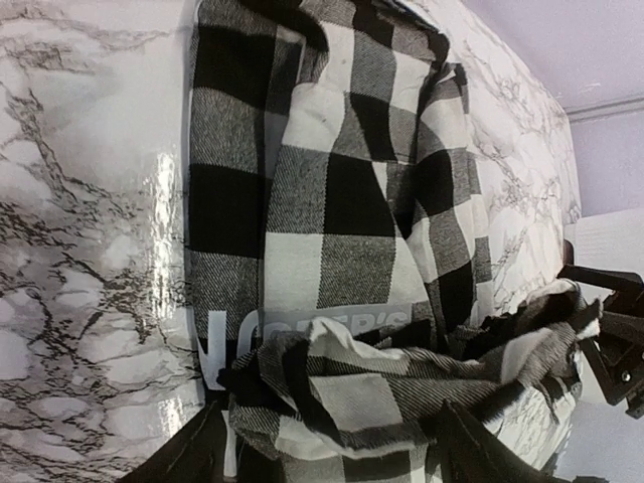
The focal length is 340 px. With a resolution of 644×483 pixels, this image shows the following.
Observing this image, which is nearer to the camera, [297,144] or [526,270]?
[297,144]

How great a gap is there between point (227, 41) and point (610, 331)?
276mm

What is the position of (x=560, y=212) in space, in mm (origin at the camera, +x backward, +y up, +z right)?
(-457, 57, 374)

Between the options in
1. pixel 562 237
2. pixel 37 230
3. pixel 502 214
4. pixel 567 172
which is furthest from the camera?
pixel 567 172

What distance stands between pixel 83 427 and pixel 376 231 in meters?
0.161

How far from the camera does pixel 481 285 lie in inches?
9.75

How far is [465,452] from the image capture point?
70 millimetres

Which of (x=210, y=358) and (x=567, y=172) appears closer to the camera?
(x=210, y=358)

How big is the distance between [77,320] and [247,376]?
7.3 cm

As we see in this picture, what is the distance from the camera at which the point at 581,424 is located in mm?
566

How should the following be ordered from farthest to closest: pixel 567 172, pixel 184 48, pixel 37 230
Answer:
pixel 567 172
pixel 184 48
pixel 37 230

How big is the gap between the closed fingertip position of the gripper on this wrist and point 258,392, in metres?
0.036

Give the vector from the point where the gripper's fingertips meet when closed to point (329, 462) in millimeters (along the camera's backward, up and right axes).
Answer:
(-49, -50, 0)

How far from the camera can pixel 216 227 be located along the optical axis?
5.13 inches

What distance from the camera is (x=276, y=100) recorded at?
0.479 feet

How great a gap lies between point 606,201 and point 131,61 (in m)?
0.797

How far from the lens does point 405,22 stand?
202 mm

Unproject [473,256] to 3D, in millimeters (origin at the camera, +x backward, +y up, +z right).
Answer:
(-225, -5, 102)

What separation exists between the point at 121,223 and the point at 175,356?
0.200ft

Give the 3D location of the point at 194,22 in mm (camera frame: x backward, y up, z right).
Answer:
(-138, 115, -68)

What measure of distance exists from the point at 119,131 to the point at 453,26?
0.333m

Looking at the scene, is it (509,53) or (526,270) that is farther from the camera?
(509,53)

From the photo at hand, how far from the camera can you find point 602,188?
1.813ft

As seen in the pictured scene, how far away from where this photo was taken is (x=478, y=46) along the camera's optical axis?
318 millimetres

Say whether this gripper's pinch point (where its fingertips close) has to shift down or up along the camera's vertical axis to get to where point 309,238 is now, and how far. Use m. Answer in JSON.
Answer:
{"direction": "up", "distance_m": 0.057}

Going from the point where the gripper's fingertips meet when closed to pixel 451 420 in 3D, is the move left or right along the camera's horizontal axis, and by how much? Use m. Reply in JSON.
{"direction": "right", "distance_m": 0.033}

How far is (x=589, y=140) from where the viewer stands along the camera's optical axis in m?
0.573
